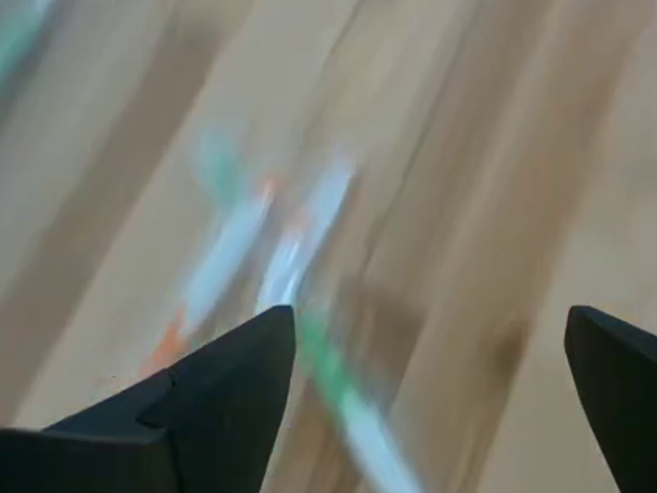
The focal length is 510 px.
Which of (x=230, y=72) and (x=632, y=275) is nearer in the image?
(x=632, y=275)

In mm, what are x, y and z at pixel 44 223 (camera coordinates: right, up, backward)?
(-117, 10, -225)

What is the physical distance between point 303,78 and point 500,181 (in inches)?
3.97

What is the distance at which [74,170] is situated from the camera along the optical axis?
0.750 feet

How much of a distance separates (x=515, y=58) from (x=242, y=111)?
0.427ft

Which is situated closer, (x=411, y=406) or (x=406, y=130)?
(x=411, y=406)

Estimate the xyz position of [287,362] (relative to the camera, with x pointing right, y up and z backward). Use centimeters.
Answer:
(-0.7, -2.2, -10.0)

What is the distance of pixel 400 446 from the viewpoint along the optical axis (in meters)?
0.20

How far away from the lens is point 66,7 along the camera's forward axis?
243 mm

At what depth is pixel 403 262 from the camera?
0.21 metres

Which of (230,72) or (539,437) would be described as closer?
(539,437)

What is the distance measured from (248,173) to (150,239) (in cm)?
4.9

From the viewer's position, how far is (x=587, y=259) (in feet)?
0.69

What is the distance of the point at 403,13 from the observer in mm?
237

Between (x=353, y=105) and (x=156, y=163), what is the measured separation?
0.293 ft

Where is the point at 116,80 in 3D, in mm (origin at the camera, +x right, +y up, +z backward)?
(-93, 74, -236)

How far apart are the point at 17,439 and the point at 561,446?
208 millimetres

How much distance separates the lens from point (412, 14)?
237mm

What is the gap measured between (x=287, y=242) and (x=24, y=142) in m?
0.12

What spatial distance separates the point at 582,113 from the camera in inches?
8.79

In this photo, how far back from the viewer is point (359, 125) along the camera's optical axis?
227 millimetres
